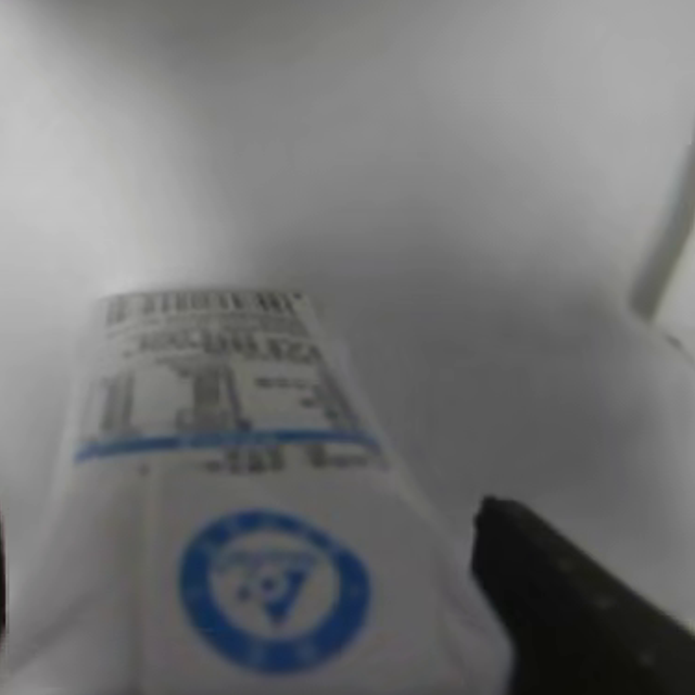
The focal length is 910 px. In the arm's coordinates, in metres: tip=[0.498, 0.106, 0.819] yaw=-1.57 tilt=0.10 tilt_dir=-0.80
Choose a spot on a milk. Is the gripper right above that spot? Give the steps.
Milk: pixel (245, 538)
Going straight down, the gripper lands at: (213, 407)
Gap right in the image ≈ -0.003 m
Gap up in the image ≈ 0.028 m (as if seen from straight overhead; perspective puts the point's pixel below the landing spot)
Image right, in the arm's axes = (cos(yaw), sin(yaw)) = (cos(-1.57), sin(-1.57)) = (0.001, -1.000)
Image up, in the arm's axes = (-sin(yaw), cos(yaw)) = (1.000, 0.001)
Move = gap right * image right + gap up * image up = -0.003 * (0.001, -1.000) + 0.028 * (1.000, 0.001) = (0.028, 0.003) m
New position = tip + move = (0.498, 0.106) + (0.028, 0.003) = (0.526, 0.109) m
Length of the move = sqrt(0.028^2 + 0.003^2) = 0.028 m
Lined up (within 0.02 m)? 0.028 >= 0.02, so no
